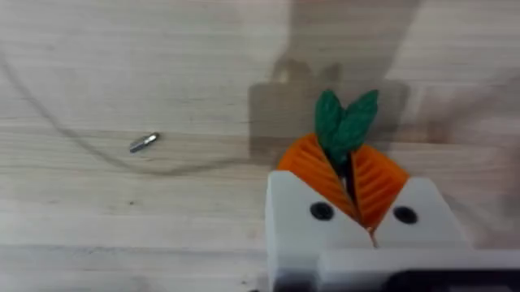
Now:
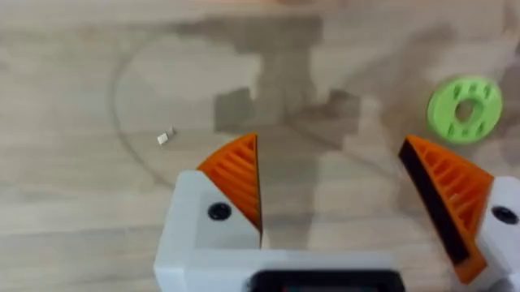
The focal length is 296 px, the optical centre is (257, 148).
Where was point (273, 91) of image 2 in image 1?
[358, 74]
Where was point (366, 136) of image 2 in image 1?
[494, 168]
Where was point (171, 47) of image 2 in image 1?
out of view
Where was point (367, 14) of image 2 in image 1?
out of view
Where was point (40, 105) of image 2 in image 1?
out of view
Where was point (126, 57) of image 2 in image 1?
out of view
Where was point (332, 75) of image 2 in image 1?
[488, 56]
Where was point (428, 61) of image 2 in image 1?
out of view
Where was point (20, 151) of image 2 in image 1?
out of view
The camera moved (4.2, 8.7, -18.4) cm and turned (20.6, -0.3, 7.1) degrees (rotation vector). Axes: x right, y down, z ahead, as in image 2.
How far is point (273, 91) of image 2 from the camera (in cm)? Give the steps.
In image 1: (358, 74)
Lens distortion: small
Corrected for the turn = (358, 74) rotated by (-20.6, 0.3, -7.1) degrees = (354, 170)
Disparity in x = 354 - 273 = 81 px
Pixels from centre = 354 - 257 = 97 px
Depth = (focal length * move right - pixels from centre * move ahead) / disparity = (296 * 4.2 - 97 * (-18.4)) / 81 = (1243.2 - (-1784.8)) / 81 = 3028 / 81 = 37.4 cm
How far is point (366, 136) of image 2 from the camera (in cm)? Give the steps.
In image 1: (494, 168)
Lens distortion: small
Corrected for the turn = (494, 168) rotated by (-20.6, 0.3, -7.1) degrees = (522, 249)
Disparity in x = 522 - 366 = 156 px
Pixels from centre = 522 - 257 = 265 px
Depth = (focal length * move right - pixels from centre * move ahead) / disparity = (296 * 4.2 - 265 * (-18.4)) / 156 = (1243.2 - (-4876)) / 156 = 6119.2 / 156 = 39.2 cm
